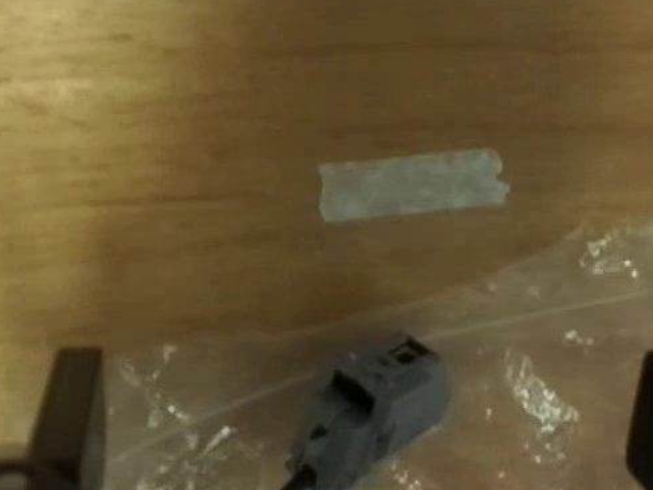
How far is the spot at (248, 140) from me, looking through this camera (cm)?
21.5

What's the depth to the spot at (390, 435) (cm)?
21.5

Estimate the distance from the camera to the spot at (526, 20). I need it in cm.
21.9

